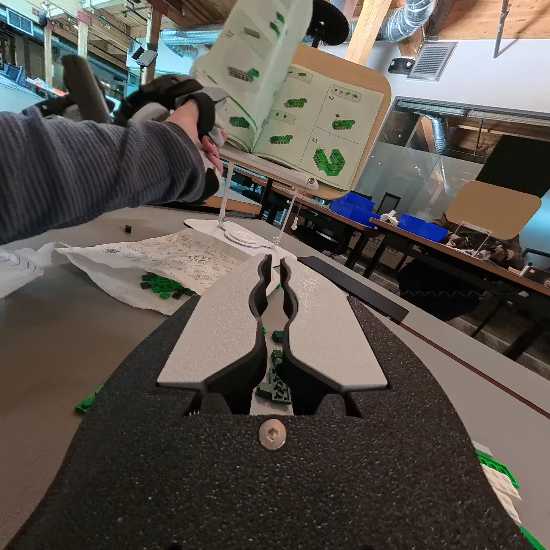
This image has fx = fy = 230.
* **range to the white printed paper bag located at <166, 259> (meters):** 0.279
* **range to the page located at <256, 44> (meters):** 0.317
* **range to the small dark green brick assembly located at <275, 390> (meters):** 0.188
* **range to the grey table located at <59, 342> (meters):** 0.164
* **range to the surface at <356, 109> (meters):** 0.414
